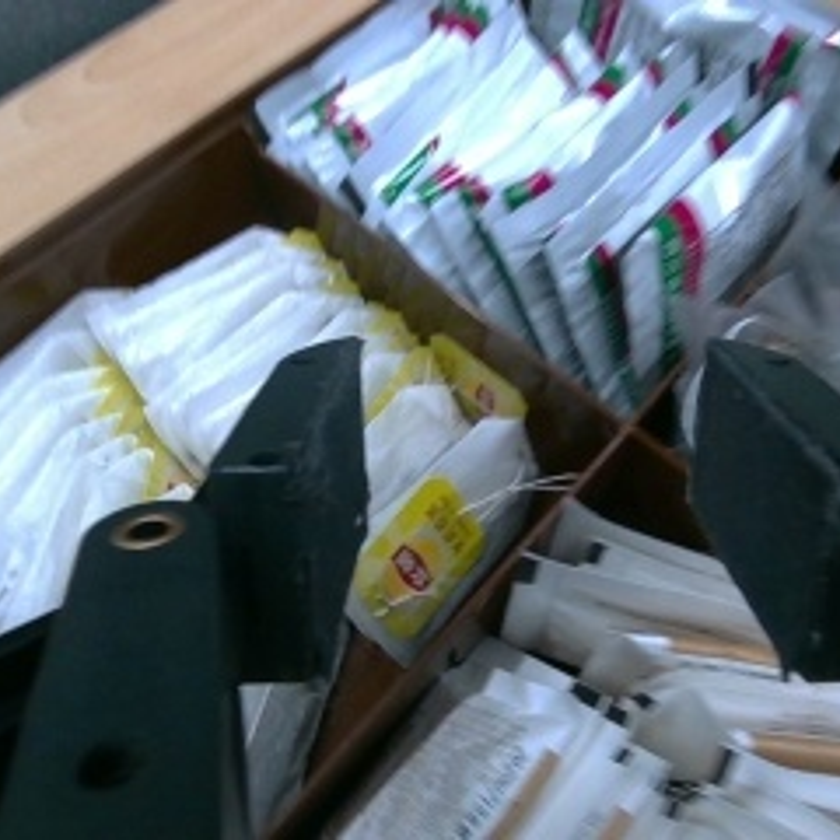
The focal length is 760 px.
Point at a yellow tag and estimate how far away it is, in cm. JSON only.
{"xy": [414, 561], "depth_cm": 16.9}
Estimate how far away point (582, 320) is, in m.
0.185
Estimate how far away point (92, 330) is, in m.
0.186
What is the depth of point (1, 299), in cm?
17.1
